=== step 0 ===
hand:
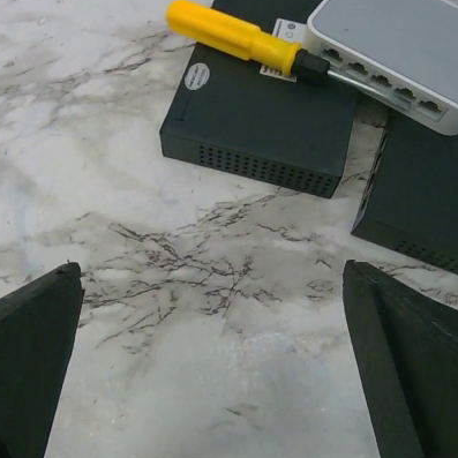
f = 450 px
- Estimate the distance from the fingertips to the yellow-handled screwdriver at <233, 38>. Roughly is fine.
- Roughly 157 mm.
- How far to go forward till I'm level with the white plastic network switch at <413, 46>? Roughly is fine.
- Close to 145 mm.
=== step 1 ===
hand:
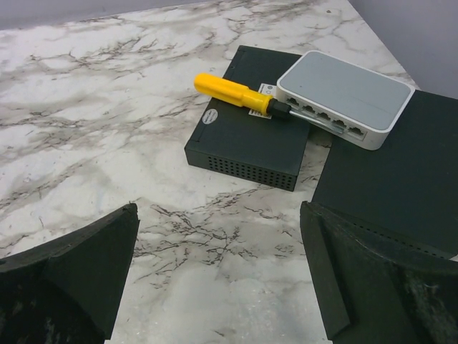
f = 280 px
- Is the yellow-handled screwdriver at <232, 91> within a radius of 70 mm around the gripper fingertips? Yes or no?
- No.
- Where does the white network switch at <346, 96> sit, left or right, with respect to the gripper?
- For the white network switch at <346, 96>, it's right.
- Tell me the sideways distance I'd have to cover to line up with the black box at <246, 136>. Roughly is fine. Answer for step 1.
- It comes to 20 mm to the right.
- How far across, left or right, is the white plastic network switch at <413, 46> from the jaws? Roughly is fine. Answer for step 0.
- It comes to 105 mm to the right.
